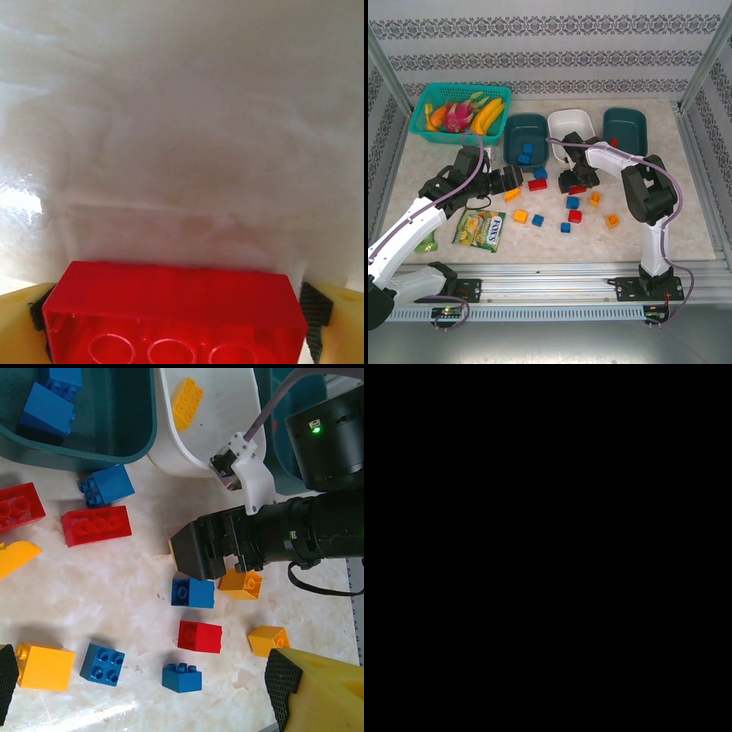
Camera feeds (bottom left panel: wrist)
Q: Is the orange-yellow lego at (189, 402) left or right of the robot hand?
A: right
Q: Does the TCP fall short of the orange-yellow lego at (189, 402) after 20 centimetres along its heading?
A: yes
